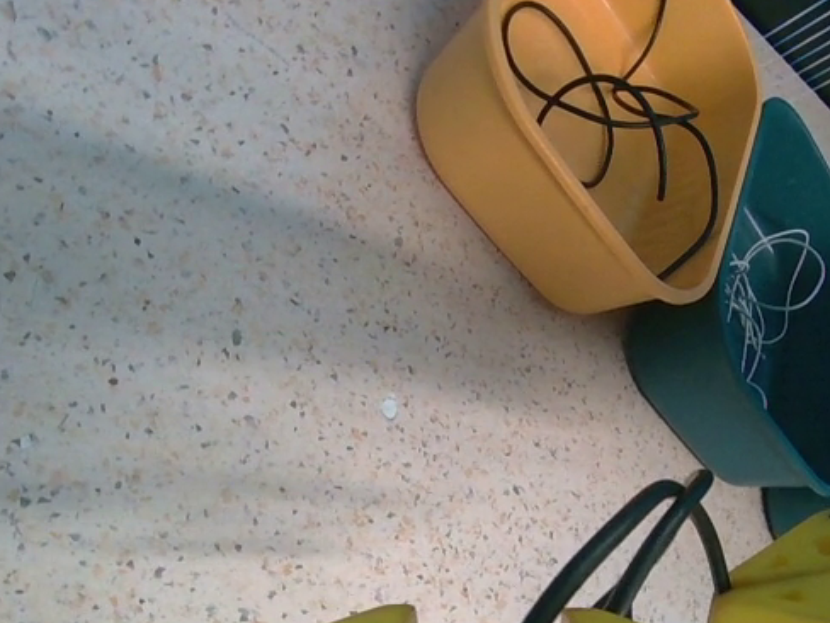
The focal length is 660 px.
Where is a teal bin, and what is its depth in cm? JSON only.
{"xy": [761, 429], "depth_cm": 33.1}
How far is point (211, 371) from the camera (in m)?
0.213
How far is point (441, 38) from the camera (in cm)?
31.6
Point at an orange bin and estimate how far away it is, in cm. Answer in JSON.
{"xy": [591, 247], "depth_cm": 27.4}
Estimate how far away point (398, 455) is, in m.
0.256
